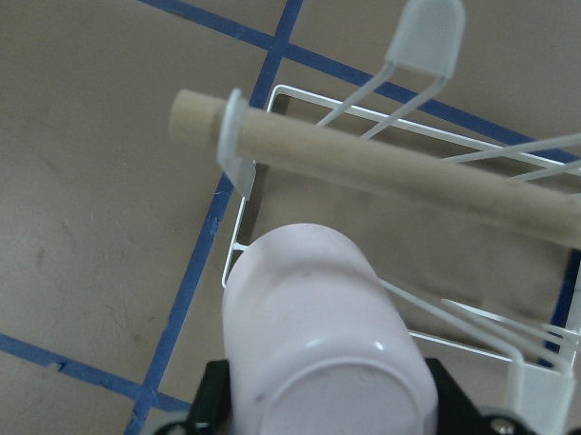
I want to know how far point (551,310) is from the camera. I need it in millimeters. 287
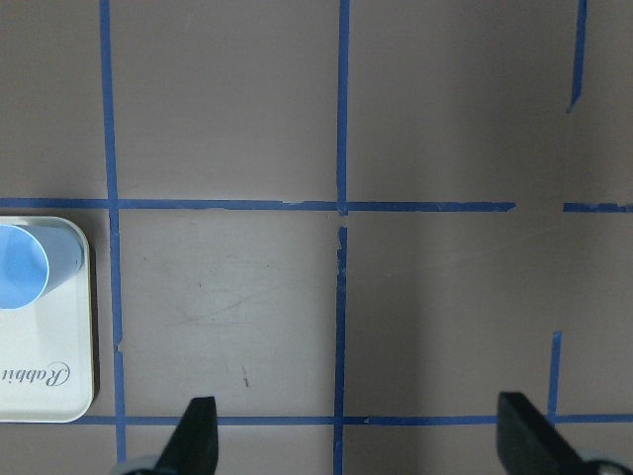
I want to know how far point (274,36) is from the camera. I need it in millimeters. 468
